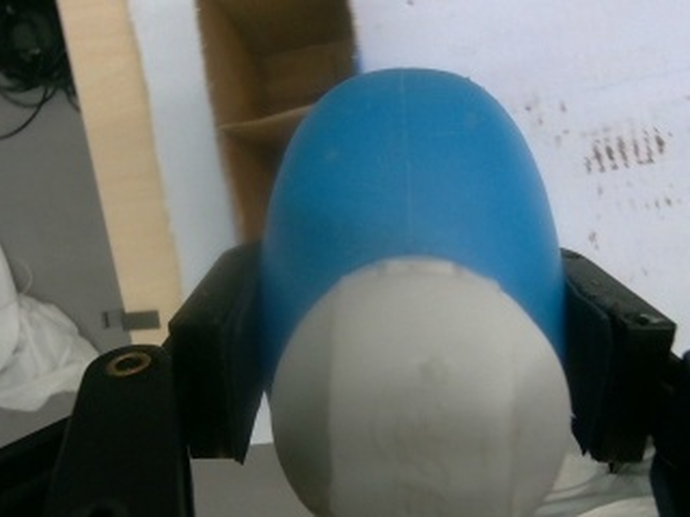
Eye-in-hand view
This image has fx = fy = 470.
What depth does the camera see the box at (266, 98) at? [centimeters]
45.2 cm
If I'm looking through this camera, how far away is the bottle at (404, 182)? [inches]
3.1 in
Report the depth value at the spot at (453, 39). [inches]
17.3 in
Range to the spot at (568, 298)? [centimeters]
8.6 cm
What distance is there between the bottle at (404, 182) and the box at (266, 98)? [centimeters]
40.9 cm
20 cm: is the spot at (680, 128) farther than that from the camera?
yes
